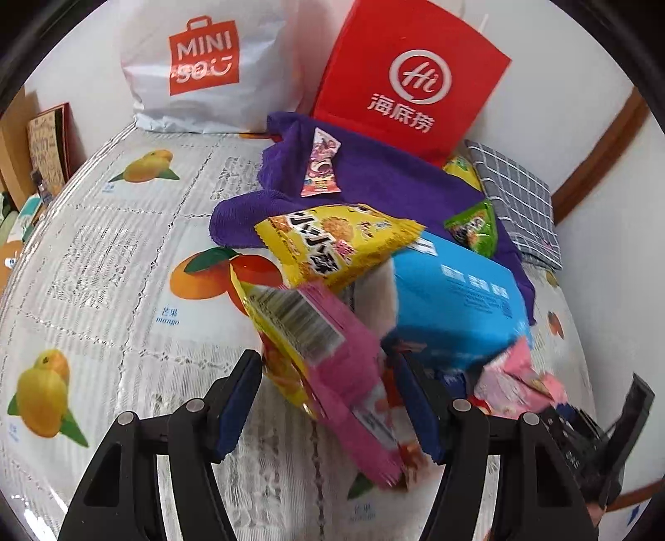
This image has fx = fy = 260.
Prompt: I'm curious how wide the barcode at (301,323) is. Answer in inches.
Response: 0.6 inches.

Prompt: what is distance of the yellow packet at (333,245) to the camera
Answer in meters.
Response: 0.137 meters.

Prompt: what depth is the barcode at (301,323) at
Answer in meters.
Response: 0.092 meters.

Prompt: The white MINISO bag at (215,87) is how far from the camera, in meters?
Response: 0.205 meters.

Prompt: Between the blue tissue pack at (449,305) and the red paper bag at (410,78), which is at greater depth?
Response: The red paper bag.

